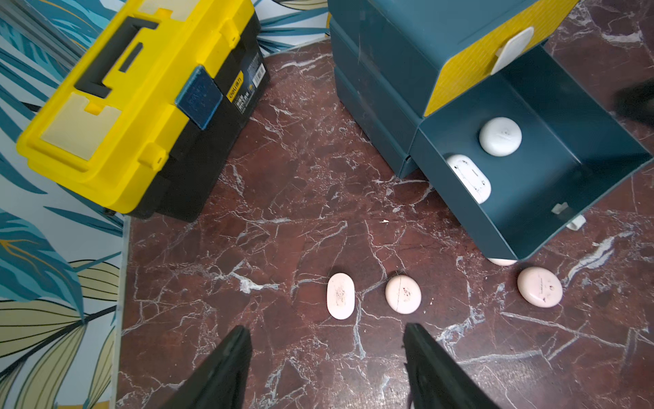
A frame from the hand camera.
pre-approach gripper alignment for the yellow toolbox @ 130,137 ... 23.6 cm left / 3.1 cm up.
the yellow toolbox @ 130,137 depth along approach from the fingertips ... 21.7 cm.
